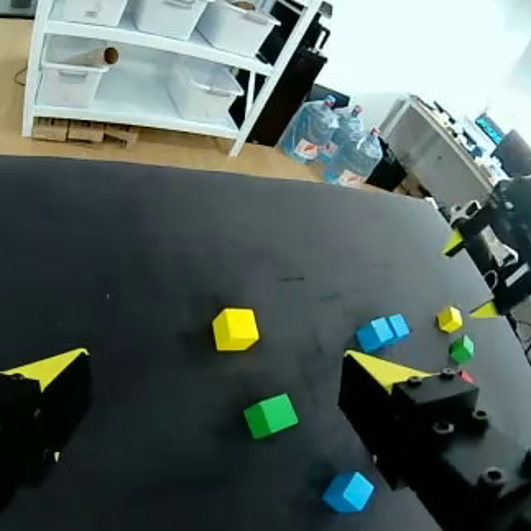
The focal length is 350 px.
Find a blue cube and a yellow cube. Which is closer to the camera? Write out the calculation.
Blue cube: pixel (350, 492), depth ≈ 22.2 cm
Yellow cube: pixel (237, 324), depth ≈ 30.1 cm
Compare the depths: 22.2 < 30.1
Closer: blue cube
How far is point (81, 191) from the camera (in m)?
0.370
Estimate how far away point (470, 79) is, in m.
2.401
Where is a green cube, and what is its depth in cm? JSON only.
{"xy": [273, 415], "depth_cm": 25.4}
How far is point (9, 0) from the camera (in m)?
2.041
